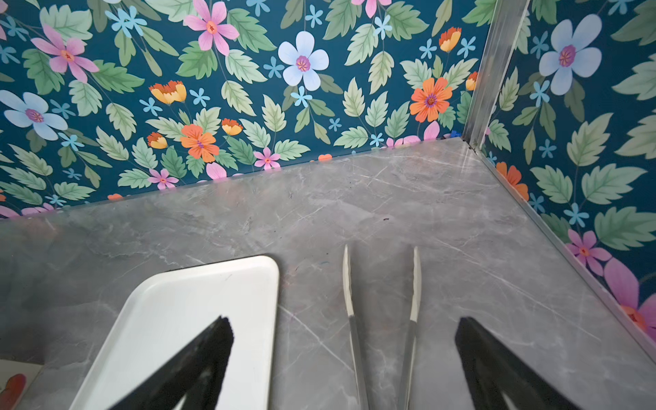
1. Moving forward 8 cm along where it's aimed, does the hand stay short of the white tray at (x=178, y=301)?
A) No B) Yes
B
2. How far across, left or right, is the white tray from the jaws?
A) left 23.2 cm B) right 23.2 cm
A
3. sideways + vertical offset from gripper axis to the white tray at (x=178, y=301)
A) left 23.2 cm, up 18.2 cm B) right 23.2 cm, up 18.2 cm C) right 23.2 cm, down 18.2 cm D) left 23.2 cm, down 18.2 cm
D
